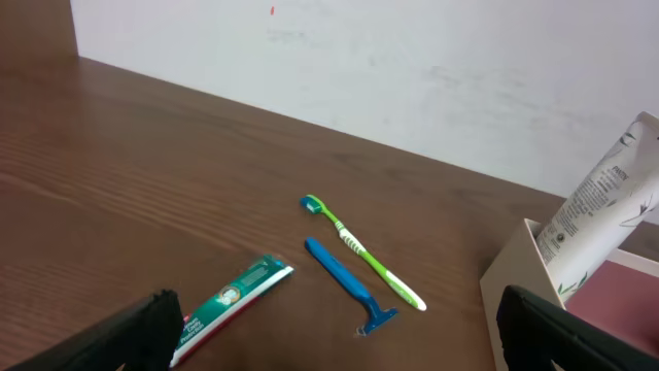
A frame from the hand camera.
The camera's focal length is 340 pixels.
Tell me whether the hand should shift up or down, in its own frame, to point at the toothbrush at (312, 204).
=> Down
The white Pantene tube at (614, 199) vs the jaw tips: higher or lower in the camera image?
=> Higher
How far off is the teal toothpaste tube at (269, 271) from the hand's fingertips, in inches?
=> 8.4 in
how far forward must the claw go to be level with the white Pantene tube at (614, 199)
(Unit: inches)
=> 6.0 in
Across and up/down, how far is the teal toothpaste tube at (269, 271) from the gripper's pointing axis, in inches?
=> 2.2 in to the left, then 4.9 in down
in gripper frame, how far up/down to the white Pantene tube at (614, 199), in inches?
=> 1.9 in down
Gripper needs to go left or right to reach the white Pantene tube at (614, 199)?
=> Right
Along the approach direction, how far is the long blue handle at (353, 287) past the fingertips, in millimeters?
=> 159 mm
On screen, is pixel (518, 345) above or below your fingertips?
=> Below
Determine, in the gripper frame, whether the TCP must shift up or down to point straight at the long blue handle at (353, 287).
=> Down
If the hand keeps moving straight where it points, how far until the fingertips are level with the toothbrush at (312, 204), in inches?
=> 10.9 in
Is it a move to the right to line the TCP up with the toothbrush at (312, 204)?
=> No
